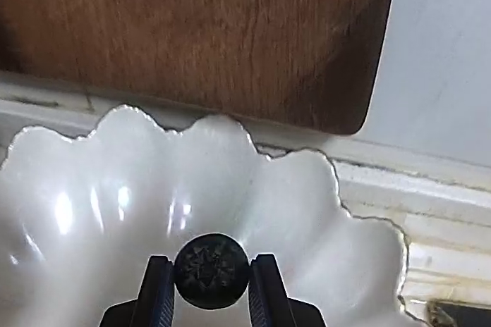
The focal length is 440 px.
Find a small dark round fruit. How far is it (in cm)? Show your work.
Location: (211, 281)
Edges: (211, 233), (211, 310)
Span in the image = 310 - 233 = 77 px
Physical span ~ 2.2 cm
Depth = focal length * physical span / span in the image = 440 * 2.2 / 77 = 12.6 cm
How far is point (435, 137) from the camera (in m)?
0.236
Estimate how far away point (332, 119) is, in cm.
20.7
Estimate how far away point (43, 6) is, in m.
0.222
